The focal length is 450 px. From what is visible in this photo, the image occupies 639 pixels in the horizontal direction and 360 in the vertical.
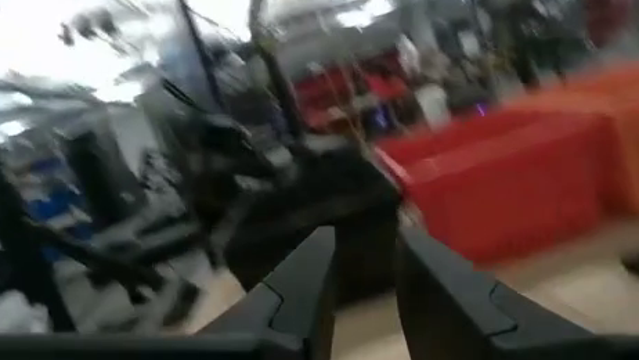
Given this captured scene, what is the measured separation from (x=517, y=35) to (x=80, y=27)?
3.48 metres

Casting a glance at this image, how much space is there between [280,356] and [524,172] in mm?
261

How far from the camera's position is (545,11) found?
3.56 m

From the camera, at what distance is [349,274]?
28.3cm

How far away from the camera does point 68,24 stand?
11.135 feet

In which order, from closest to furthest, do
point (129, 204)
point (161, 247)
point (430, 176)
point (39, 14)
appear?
point (430, 176) < point (161, 247) < point (129, 204) < point (39, 14)

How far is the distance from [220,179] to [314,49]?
319.3 cm

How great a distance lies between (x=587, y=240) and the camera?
0.28 metres

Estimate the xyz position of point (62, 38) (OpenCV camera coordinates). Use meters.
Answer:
(-1.990, -1.098, 3.398)

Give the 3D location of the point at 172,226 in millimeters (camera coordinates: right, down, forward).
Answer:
(-426, 134, 1291)

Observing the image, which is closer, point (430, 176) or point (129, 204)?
point (430, 176)

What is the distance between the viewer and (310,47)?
3599 millimetres

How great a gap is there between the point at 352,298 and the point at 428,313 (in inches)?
8.39

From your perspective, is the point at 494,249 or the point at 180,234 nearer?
the point at 494,249

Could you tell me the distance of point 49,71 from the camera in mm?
3401

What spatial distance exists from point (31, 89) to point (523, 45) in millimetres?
3916

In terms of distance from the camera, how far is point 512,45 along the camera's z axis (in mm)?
3598

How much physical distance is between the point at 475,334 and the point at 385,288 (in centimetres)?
23.4

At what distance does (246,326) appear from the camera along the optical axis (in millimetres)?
60

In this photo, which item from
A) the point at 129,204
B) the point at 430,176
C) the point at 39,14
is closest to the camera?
the point at 430,176

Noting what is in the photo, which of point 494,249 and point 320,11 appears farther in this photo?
point 320,11

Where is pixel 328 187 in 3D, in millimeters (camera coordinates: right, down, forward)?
(6, 5, 301)

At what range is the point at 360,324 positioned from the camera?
0.27 metres
